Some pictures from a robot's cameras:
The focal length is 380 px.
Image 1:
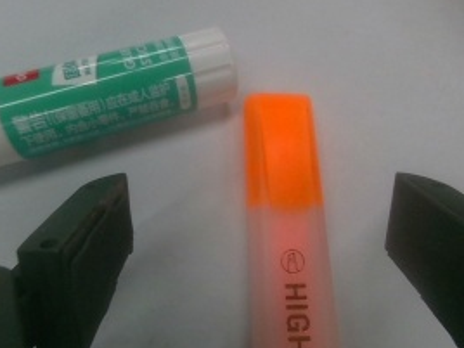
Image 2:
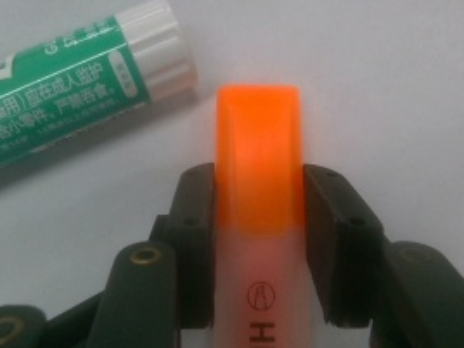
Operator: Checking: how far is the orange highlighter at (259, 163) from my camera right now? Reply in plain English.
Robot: It's 8.5 cm away.
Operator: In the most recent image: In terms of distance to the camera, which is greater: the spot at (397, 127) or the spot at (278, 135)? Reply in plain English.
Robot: It's the spot at (397, 127).
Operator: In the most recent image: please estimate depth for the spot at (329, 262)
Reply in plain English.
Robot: Depth: 7.4 cm.
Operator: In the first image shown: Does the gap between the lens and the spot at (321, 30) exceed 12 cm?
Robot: yes
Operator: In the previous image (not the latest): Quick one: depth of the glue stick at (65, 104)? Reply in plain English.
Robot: Roughly 10.9 cm.
